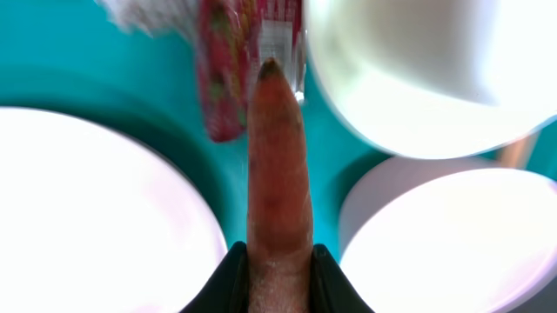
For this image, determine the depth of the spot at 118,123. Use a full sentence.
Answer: The range from the camera to the spot at 118,123 is 155 mm.
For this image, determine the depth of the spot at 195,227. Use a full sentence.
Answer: The range from the camera to the spot at 195,227 is 176 mm.
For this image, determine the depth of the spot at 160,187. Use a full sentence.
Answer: The range from the camera to the spot at 160,187 is 167 mm.
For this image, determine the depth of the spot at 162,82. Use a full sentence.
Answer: The range from the camera to the spot at 162,82 is 146 mm.
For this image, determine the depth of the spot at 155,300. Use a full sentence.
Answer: The range from the camera to the spot at 155,300 is 205 mm.
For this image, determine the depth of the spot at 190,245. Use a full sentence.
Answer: The range from the camera to the spot at 190,245 is 184 mm.
